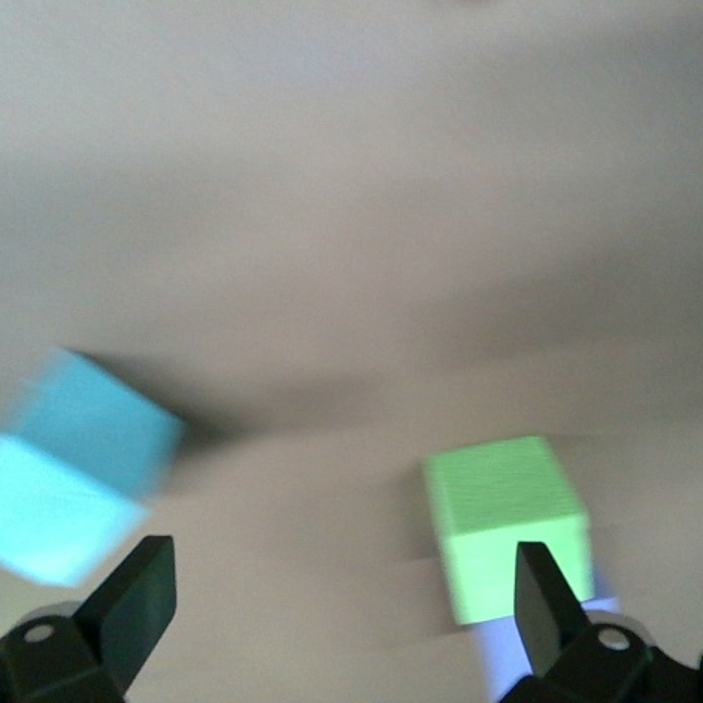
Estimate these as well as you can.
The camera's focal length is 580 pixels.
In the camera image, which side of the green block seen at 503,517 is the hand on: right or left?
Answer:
Left
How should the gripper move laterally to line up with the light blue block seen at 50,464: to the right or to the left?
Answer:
Left
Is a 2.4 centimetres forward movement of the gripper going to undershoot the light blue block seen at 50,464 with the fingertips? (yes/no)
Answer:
Yes
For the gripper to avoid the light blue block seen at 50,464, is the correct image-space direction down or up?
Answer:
Down
